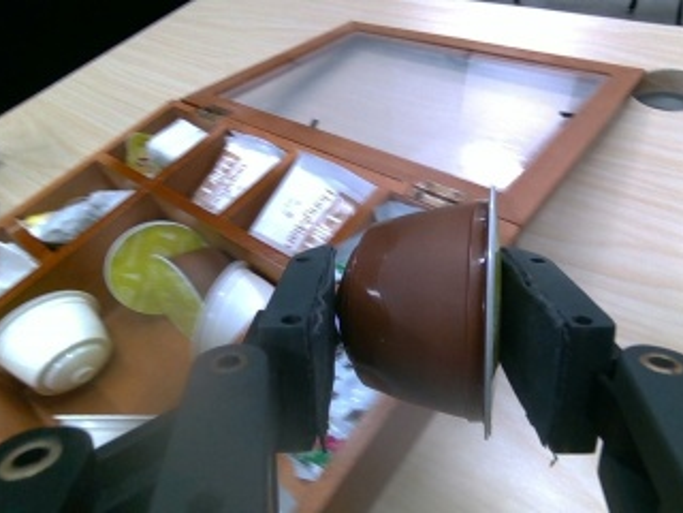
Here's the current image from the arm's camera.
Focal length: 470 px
- What distance separates the brown capsule near 404,298 from the camera (inches)? Just the number.
= 3
- dist the spot at pixel 274,103 to the brown capsule near 404,298 (inches)? Just the number.
= 12
- Which one is more in the foreground, the spot at pixel 274,103 or the spot at pixel 566,221?
= spot at pixel 566,221
- Give me the range from the camera to the spot at pixel 453,402. Answer in inches. Just the number.
= 4
- How far would I have to move to get from the spot at pixel 184,120 to the spot at pixel 453,402 in a straight line (inches)? Just the number.
= 11
- What's the camera depth reading for the spot at pixel 22,231 (inches)? Just the number.
= 11
- How far is the spot at pixel 299,355 from where the picture was taken (inches)? Just the number.
= 3
- Camera-to-spot at pixel 184,120 range (inches)? Just the number.
= 13
